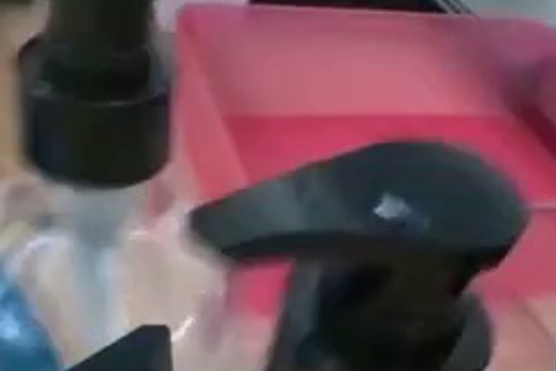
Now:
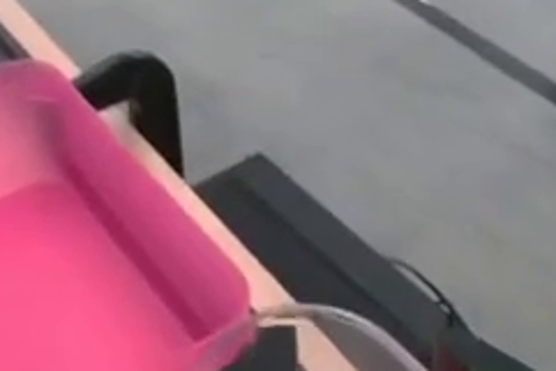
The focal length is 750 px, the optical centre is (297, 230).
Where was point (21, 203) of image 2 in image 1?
[488, 121]
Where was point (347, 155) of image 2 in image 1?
hidden
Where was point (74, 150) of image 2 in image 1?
[543, 95]
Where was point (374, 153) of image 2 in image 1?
out of view
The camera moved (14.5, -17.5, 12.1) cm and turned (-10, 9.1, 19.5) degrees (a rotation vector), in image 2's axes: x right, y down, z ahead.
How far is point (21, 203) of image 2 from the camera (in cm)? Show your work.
Match in image 1: (488, 121)
Lens distortion: small
With the camera's turn undone = (488, 121) rotated by (10, -9.1, -19.5) degrees = (303, -51)
Parallax in x = 303 - 21 = 282 px
Pixels from centre = 303 - 297 = 6 px
Depth = (focal length × move right - pixels from centre × move ahead) / parallax = (750 × 14.5 - 6 × 12.1) / 282 = (10875 - 72.6) / 282 = 10802.4 / 282 = 38.3 cm
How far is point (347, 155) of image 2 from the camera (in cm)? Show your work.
Match in image 1: hidden, so can't triangulate
Depth ≈ 171.2 cm
